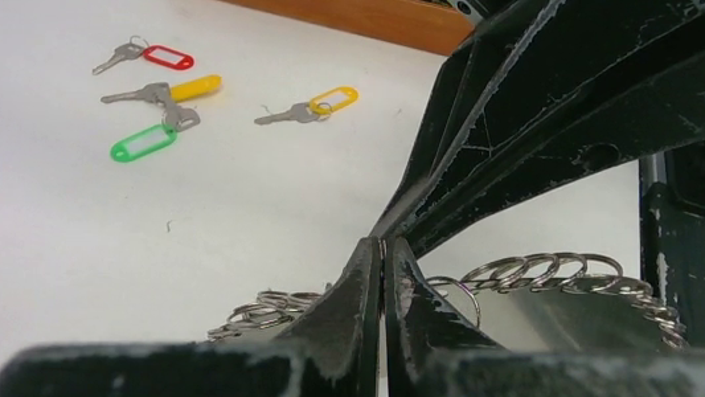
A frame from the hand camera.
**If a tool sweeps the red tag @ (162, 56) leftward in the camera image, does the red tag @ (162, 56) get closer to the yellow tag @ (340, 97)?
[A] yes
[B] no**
[B] no

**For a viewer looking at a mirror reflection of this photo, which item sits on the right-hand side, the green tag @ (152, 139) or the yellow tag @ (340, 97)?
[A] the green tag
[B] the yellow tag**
[A] the green tag

